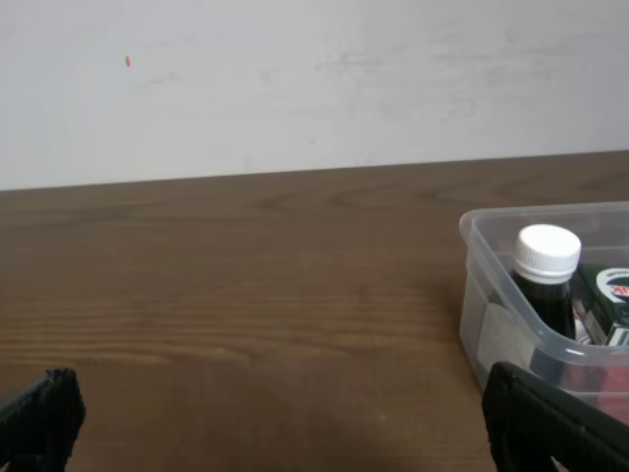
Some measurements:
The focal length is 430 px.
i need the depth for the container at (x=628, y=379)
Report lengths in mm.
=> 195 millimetres
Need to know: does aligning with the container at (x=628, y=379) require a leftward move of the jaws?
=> No
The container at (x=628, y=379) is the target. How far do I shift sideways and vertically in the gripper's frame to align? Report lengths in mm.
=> 166 millimetres right and 73 millimetres down
